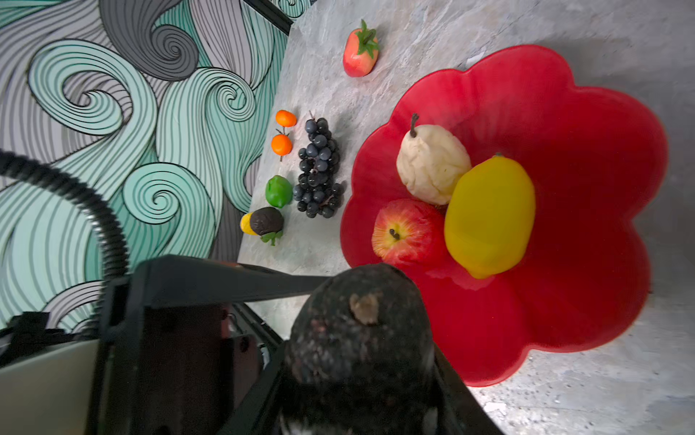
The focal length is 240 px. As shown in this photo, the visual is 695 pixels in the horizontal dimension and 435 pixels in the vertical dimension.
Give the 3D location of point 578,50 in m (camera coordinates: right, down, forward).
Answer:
(0.195, -0.133, 0.211)

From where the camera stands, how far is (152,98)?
0.551 meters

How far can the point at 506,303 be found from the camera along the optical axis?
19.5 centimetres

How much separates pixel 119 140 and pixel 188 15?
1.050ft

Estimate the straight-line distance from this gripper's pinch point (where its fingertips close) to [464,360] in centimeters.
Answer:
13.1

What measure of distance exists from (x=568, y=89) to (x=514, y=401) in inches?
8.70

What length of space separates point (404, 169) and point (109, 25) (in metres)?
0.681

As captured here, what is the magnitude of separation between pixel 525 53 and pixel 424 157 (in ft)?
0.353

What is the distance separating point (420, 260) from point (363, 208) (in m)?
0.102

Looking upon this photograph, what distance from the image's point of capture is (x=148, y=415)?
0.287 feet

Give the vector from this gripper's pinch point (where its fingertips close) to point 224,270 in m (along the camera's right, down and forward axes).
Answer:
(-0.057, -0.028, 0.011)

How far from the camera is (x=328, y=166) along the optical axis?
15.73 inches

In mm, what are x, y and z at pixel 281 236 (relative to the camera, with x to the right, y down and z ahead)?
(-148, 40, 501)

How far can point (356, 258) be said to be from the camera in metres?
0.277

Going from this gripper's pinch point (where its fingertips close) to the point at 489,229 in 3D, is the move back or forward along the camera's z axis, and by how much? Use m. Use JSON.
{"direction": "forward", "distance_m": 0.083}

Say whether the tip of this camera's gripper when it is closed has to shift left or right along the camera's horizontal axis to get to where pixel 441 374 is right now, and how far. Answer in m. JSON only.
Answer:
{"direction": "right", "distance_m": 0.023}

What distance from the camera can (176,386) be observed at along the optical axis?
0.325ft

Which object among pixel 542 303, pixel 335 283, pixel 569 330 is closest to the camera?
pixel 335 283

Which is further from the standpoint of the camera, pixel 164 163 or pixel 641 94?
pixel 164 163

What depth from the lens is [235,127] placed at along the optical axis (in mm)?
677

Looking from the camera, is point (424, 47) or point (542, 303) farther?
point (424, 47)

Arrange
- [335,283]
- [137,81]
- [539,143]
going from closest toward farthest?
[335,283]
[539,143]
[137,81]

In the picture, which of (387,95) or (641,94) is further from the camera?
(387,95)

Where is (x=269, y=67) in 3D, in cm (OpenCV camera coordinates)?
(-25.0, -40.7, 72.4)

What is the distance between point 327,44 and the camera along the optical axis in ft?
1.765

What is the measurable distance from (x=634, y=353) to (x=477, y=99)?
0.212m

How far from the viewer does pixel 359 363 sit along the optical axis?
0.198 ft
